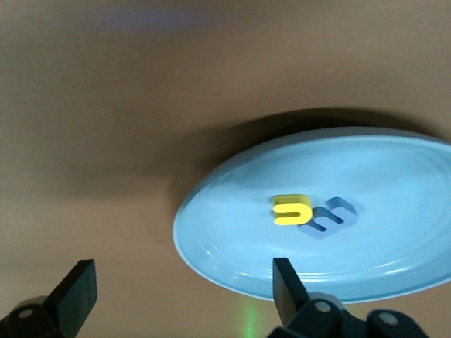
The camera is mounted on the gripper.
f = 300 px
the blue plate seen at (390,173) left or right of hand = right
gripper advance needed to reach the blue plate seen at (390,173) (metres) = 0.010
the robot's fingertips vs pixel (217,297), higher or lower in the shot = higher
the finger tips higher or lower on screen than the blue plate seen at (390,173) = lower
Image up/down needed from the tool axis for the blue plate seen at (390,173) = up
